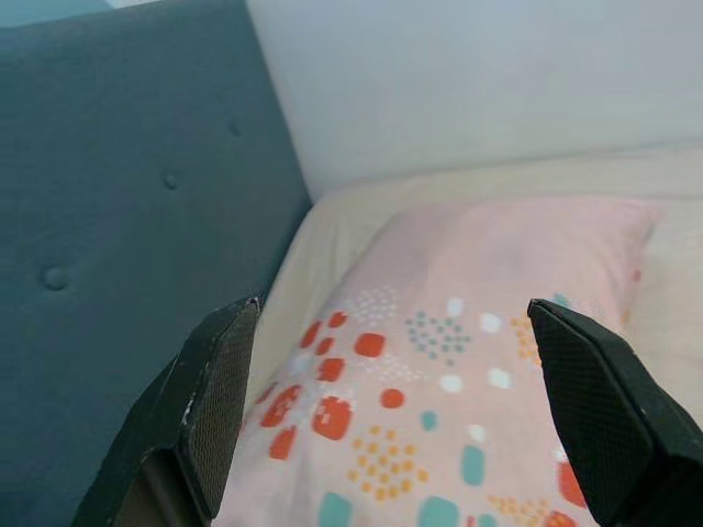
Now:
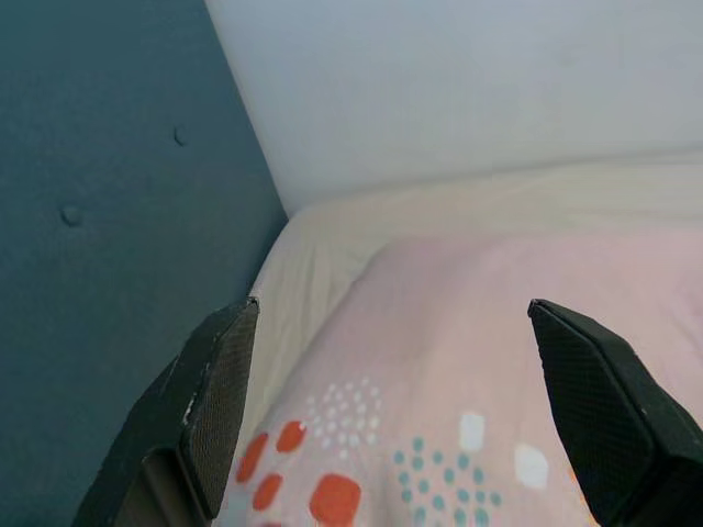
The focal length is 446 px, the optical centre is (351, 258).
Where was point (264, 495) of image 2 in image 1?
[323, 348]
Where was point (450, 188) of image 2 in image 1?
[449, 175]
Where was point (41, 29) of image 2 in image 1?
[153, 47]
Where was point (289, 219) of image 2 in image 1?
[314, 203]
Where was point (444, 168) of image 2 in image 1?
[444, 158]
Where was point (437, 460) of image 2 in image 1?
[433, 322]
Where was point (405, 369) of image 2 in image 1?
[413, 277]
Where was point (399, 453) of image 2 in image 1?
[409, 320]
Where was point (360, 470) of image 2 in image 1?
[385, 330]
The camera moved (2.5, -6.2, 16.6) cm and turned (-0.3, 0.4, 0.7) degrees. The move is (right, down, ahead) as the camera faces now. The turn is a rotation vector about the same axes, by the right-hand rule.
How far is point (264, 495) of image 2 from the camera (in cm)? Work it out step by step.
Match in image 1: (323, 348)
Lens distortion: small
Without the rotation = (323, 348) rotated by (0.3, -0.4, -0.7) degrees = (321, 346)
Disparity in y = 346 − 495 = -149 px
Pixels from centre = 346 − 258 = 88 px
Depth = (focal length × move down − pixels from centre × move ahead) ÷ disparity = (446 × (-6.2) − 88 × 16.6) ÷ (-149) = (-2765.2 − 1460.8) ÷ (-149) = -4226 ÷ (-149) = 28.4 cm
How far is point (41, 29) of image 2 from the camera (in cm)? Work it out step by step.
Match in image 1: (153, 47)
Lens distortion: small
Without the rotation = (153, 47) rotated by (0.3, -0.4, -0.7) degrees = (146, 46)
Disparity in x = 146 − 41 = 105 px
Pixels from centre = 146 − 351 = -205 px
Depth = (focal length × move right − pixels from centre × move ahead) ÷ disparity = (446 × 2.5 − (-205) × 16.6) ÷ 105 = (1115 − (-3403)) ÷ 105 = 4518 ÷ 105 = 43.0 cm
